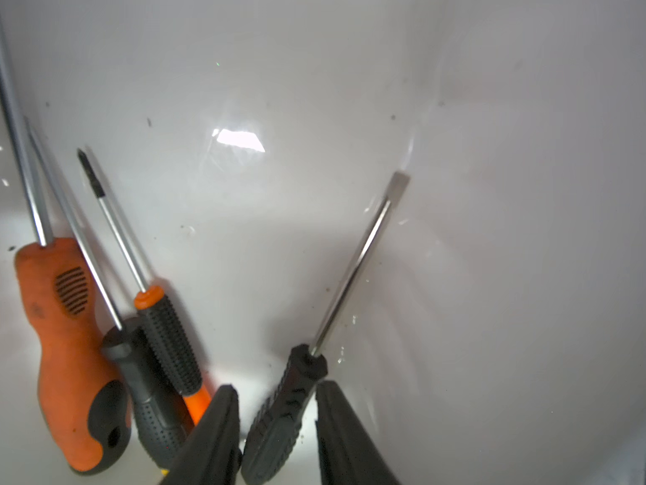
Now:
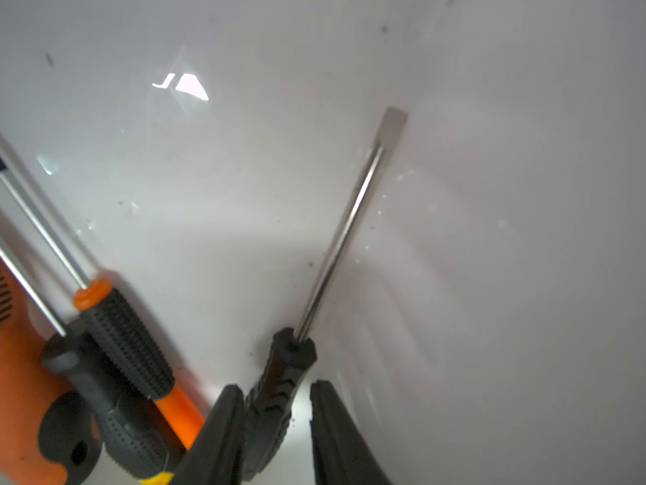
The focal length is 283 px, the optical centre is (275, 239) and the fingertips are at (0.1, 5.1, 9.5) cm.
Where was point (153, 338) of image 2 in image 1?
[189, 340]
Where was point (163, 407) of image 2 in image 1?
[190, 404]
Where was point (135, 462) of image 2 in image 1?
[161, 452]
